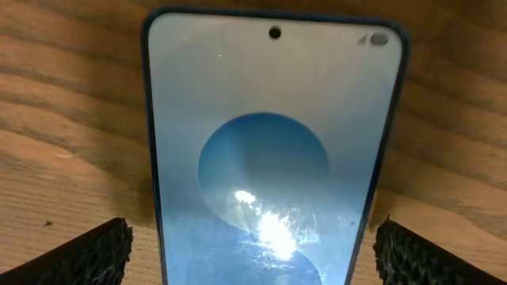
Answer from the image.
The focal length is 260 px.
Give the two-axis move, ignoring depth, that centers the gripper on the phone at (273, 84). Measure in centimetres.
Approximately 0.6 centimeters right and 5.4 centimeters up.
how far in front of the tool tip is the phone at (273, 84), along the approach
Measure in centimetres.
0.6 centimeters from the fingertips.
